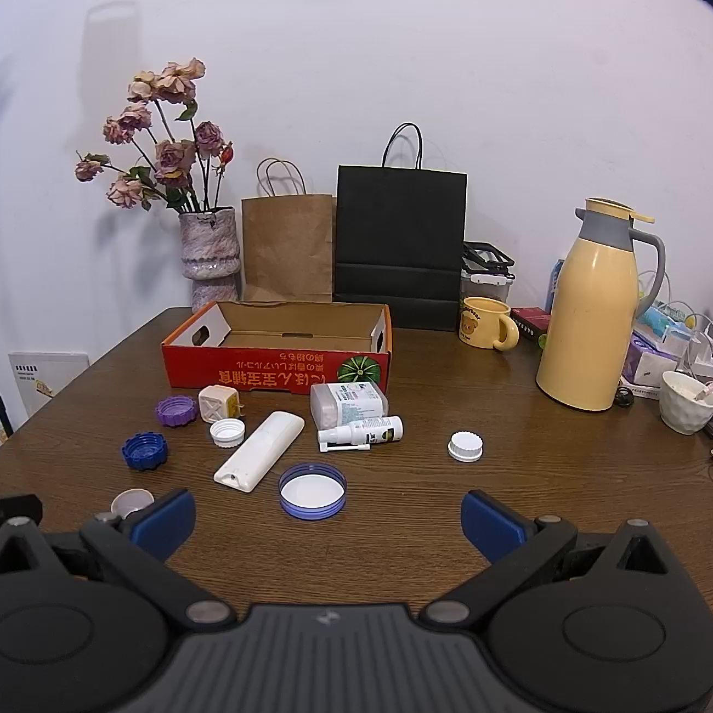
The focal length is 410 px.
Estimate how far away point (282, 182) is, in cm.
81.8
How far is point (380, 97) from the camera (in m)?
0.695
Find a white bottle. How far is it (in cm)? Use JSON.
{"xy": [388, 429], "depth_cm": 46.3}
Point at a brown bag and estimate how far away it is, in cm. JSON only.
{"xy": [287, 231], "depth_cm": 81.5}
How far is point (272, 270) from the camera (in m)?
0.856
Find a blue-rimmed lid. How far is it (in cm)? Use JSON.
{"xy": [311, 488], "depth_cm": 40.1}
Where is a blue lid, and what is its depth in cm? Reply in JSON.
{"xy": [143, 451], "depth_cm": 44.0}
